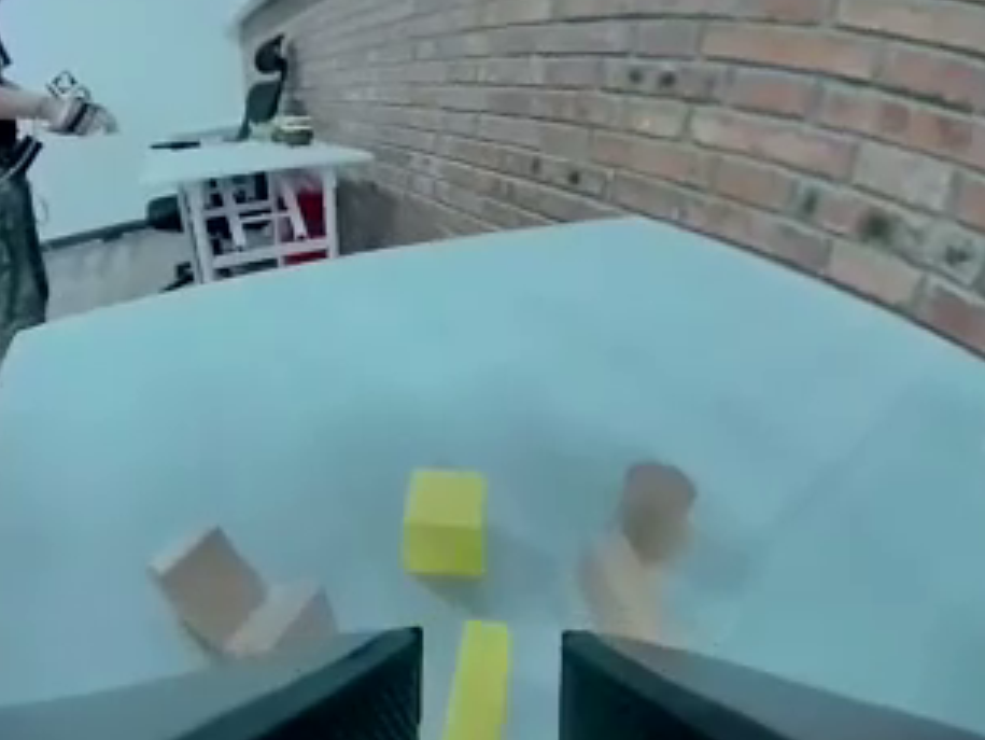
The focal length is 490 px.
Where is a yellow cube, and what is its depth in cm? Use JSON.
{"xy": [447, 528], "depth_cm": 17.7}
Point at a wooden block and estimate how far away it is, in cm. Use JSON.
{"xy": [234, 599], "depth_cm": 15.7}
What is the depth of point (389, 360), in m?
0.327
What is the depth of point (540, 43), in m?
0.790
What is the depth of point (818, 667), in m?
0.161
